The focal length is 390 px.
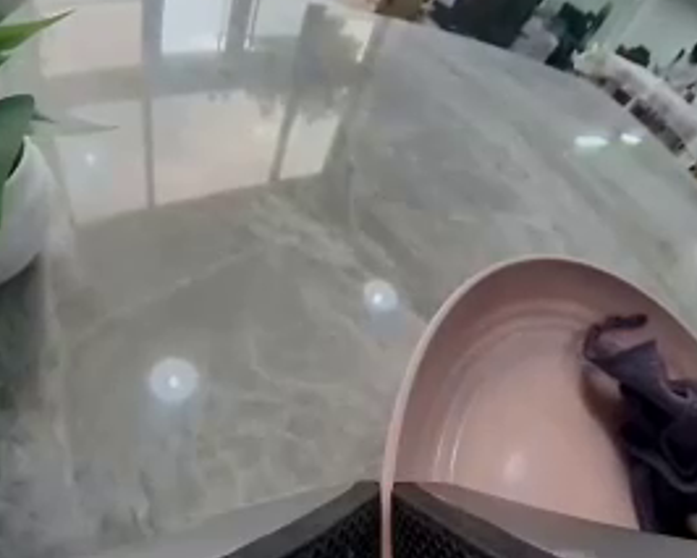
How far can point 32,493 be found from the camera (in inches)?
3.43

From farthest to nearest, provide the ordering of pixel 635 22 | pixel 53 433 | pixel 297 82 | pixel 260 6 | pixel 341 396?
pixel 635 22, pixel 260 6, pixel 297 82, pixel 341 396, pixel 53 433

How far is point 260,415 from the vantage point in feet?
0.41

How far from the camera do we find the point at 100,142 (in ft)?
0.56

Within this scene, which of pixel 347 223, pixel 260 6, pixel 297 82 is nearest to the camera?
pixel 347 223

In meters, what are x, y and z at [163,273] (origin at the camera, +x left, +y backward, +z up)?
(0.069, -0.143, 0.002)

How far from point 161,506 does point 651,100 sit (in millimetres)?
1966

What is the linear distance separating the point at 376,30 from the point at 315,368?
0.40 m

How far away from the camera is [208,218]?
165 mm

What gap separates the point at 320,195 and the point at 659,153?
28.18 inches

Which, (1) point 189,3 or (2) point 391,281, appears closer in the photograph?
(2) point 391,281

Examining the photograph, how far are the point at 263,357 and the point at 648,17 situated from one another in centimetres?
824.2

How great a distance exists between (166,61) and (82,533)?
0.26 metres

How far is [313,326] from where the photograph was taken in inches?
5.90

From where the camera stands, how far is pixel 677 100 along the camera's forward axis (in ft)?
4.19

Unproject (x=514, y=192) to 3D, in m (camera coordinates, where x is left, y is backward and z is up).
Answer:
(-0.119, -0.269, 0.063)

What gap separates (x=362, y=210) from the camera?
0.20 m

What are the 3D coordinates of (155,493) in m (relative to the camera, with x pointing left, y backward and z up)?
(0.056, -0.101, -0.061)

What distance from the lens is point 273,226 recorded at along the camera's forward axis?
17.4 centimetres

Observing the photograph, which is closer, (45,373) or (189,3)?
(45,373)

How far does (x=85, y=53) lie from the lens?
0.22 m

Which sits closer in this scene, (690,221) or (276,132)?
(276,132)

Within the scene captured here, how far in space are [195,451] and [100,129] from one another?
16.1 centimetres
